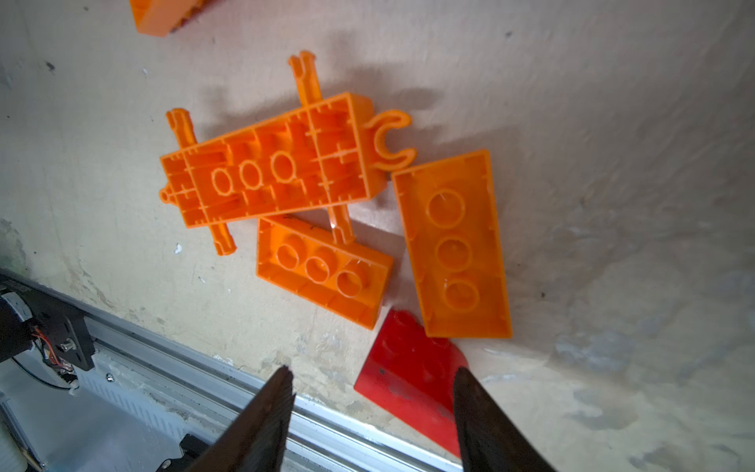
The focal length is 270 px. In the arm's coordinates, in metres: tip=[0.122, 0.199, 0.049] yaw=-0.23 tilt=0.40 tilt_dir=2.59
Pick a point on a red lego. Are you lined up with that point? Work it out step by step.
Red lego: at (405, 379)
Where the gripper would land: (374, 375)
Error right in the picture: about 0.011 m
Error up in the picture: about 0.002 m
Picture right, in the arm's axes = (cos(yaw), sin(yaw)) = (cos(-0.23), sin(-0.23)) = (0.974, -0.228)
Picture up, in the arm's axes = (-sin(yaw), cos(yaw)) = (0.228, 0.974)
Move = error right * picture right + error up * picture up = 0.011 * (0.974, -0.228) + 0.002 * (0.228, 0.974) = (0.011, -0.001) m
Goal = tip + move = (0.122, 0.199) + (0.011, -0.001) = (0.133, 0.198) m
Length of the move = sqrt(0.011^2 + (-0.001)^2) = 0.011 m
Lined up (within 0.02 m)? 0.011 < 0.02, so yes
